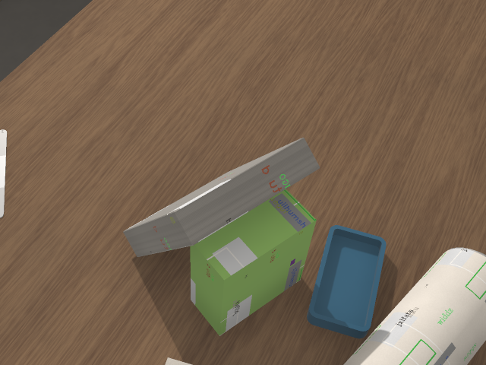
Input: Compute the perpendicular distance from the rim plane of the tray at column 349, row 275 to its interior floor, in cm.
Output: 0.8 cm
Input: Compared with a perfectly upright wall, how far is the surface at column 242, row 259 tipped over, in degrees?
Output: 90 deg
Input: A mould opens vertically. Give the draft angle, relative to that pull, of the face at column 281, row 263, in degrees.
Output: 0 deg
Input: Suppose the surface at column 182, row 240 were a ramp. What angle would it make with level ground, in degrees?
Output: 90 deg
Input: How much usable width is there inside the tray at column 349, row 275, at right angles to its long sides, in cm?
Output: 3.5 cm
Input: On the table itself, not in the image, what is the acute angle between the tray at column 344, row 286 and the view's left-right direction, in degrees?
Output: 73 deg
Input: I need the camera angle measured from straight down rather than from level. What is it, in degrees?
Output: 38 deg
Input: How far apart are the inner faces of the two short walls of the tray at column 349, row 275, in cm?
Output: 7.0 cm
